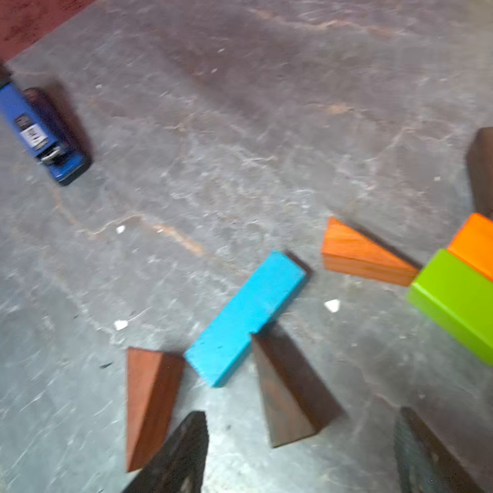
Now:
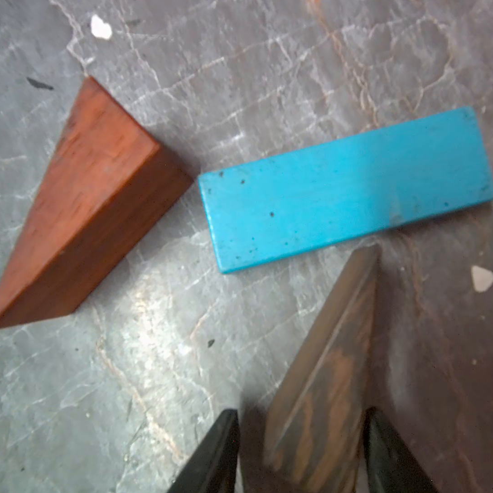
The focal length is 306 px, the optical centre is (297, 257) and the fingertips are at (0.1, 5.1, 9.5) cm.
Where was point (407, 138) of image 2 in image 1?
[258, 277]
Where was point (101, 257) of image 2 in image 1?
[161, 416]
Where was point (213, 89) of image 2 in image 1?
[176, 314]
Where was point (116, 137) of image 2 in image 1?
[146, 361]
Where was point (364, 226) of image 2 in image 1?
[260, 323]
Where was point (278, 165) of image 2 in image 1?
[213, 326]
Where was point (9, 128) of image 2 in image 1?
[99, 394]
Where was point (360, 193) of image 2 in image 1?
[251, 311]
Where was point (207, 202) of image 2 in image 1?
[193, 361]
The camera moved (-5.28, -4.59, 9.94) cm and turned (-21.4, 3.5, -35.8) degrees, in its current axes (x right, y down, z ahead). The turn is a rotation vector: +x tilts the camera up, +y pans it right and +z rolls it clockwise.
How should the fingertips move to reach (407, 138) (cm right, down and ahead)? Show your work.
Same point in image 1: (258, 277)
Lens distortion: small
Corrected for the turn = (258, 277) rotated by (21.4, -3.5, 35.8) degrees = (269, 131)
Shift in x = 269 - 407 = -138 px
Pixels from centre = 269 - 297 = -28 px
Depth = (focal length * move right - pixels from centre * move ahead) / shift = (306 * (-5.28) - (-28) * 9.94) / (-138) = (-1615.68 - (-278.32)) / (-138) = -1337.36 / (-138) = 9.7 cm
Right of the camera ~ 3.5 cm
Down from the camera ~ -3.5 cm
From the fingertips = (right, down, depth) - fingertips = (3.5, -3.5, 9.7) - (0.1, 5.1, 9.5) = (3.4, -8.6, 0.2) cm
Would the fingertips close on that exact spot? no
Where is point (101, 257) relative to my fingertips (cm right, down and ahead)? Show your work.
Same point in image 1: (161, 416)
Lens distortion: small, but non-square pixels can throw off triangulation
Depth ~ 9.1 cm
Right of the camera = (x - centre x) * depth / focal length = (101 - 297) * 9.1 / 306 = -5.8 cm
Down from the camera = (y - centre y) * depth / focal length = (257 - 257) * 9.1 / 306 = 0.0 cm
From the fingertips = (right, down, depth) - fingertips = (-5.8, 0.0, 9.1) - (0.1, 5.1, 9.5) = (-5.9, -5.1, -0.4) cm
Would the fingertips close on that exact spot? no
